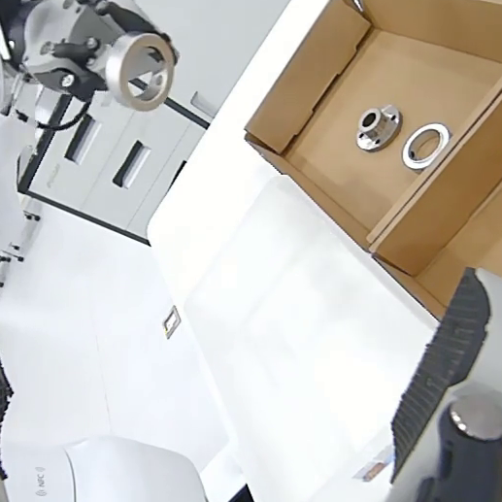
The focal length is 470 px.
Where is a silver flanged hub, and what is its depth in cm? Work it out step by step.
Position in the image: (427, 131)
Endpoints: (408, 166), (442, 124)
Span in pixels = √((442 − 408)² + (166 − 124)²) = 54 px
Actual span ≈ 5.2 cm
Depth = focal length × actual span / span in pixels = 470 × 5.2 / 54 = 45.3 cm
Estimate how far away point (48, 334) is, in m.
3.696
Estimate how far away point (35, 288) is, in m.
4.388
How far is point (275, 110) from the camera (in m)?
0.629
